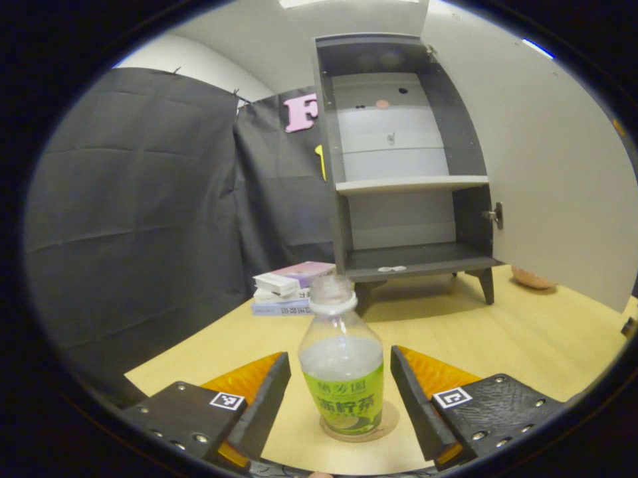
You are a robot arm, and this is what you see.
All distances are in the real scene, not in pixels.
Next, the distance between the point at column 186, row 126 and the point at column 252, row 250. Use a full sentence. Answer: The straight-line distance between the point at column 186, row 126 and the point at column 252, row 250 is 91.2 centimetres.
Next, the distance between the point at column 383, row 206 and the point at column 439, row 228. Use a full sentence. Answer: The straight-line distance between the point at column 383, row 206 and the point at column 439, row 228 is 21.8 centimetres.
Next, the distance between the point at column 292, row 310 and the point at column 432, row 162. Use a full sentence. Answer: The straight-line distance between the point at column 292, row 310 and the point at column 432, row 162 is 71.4 centimetres.
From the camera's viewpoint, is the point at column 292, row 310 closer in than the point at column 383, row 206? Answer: yes
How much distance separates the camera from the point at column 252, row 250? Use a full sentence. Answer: The point at column 252, row 250 sits 114.1 centimetres from the camera.
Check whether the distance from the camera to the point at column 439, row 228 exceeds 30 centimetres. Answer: yes
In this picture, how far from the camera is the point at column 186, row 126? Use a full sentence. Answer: The point at column 186, row 126 has a depth from the camera of 84.1 centimetres.
